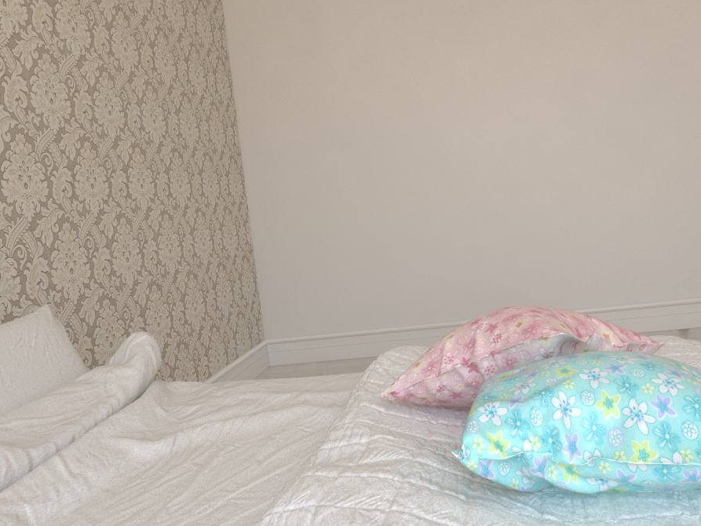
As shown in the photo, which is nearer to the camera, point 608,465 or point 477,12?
point 608,465

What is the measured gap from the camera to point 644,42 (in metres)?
3.61

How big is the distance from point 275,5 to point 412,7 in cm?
81

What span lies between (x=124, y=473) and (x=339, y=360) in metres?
2.89

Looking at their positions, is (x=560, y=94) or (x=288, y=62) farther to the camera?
(x=288, y=62)

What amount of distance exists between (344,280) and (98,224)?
5.85 feet

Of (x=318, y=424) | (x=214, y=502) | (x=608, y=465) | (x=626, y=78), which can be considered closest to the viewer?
(x=608, y=465)

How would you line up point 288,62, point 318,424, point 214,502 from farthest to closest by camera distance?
point 288,62, point 318,424, point 214,502

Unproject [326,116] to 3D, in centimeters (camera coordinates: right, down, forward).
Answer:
(-14, -85, 398)

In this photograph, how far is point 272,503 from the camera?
854 mm

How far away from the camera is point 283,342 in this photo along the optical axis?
4159mm

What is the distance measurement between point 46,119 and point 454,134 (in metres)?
2.26

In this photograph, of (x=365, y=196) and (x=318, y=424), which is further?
(x=365, y=196)

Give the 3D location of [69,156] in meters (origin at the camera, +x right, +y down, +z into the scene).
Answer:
(-0.98, -0.37, 2.39)

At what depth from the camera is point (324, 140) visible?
400 centimetres

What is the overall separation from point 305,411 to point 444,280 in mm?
2638

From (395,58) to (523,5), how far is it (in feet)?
2.53

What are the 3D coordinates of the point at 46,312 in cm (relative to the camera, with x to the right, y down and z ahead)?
(-78, 12, 180)

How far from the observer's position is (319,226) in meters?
4.06

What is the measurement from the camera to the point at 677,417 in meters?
0.80

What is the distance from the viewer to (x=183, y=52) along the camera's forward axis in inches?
134

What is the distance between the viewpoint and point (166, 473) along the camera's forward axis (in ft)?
3.90

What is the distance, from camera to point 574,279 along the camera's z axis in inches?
150
